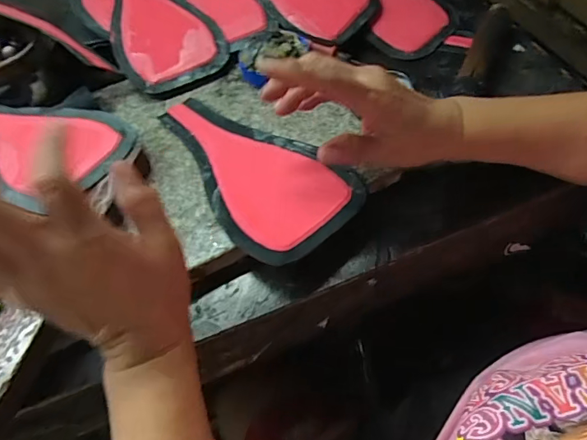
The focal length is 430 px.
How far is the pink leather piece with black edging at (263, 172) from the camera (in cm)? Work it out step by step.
Edges: (159, 118), (344, 226)
Real size ≈ 18.9 cm
Size in pixels = √((344 − 159)² + (226 − 118)²) = 214 px
Depth = focal length × real size / size in pixels = 430 × 18.9 / 214 = 38.0 cm
